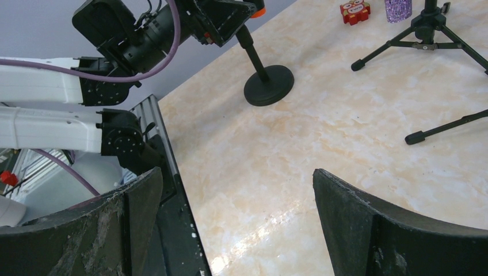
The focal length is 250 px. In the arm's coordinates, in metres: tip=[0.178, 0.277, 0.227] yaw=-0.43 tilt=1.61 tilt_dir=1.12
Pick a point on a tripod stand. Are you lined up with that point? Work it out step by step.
Tripod stand: at (429, 22)
Going straight down, the gripper lands at: (315, 268)
Error right in the image ≈ 0.241 m
Error up in the image ≈ 0.278 m
Image right, in the arm's axes = (cos(yaw), sin(yaw)) = (cos(-0.43), sin(-0.43)) = (0.909, -0.417)
Image up, in the arm's axes = (-sin(yaw), cos(yaw)) = (0.417, 0.909)
Move = error right × image right + error up × image up = 0.241 × (0.909, -0.417) + 0.278 × (0.417, 0.909) = (0.335, 0.152) m
Target = tip + move = (0.178, 0.277) + (0.335, 0.152) = (0.513, 0.429) m
Length of the move = √(0.335² + 0.152²) = 0.368 m
Lined up (within 0.02 m)? 0.368 ≥ 0.02, so no
